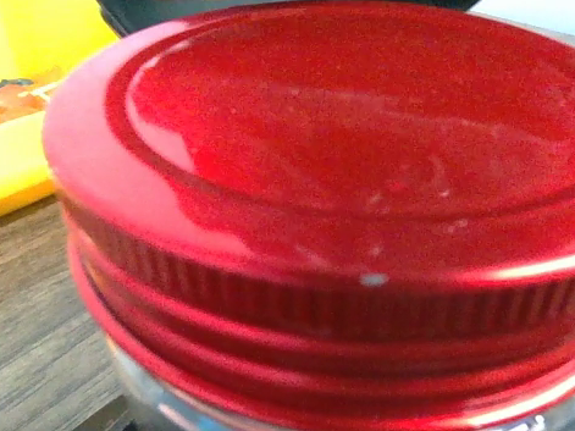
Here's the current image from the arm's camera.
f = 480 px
Up or down, going by the wrist camera, to point the end effector at the red lid @ <359, 217>? up
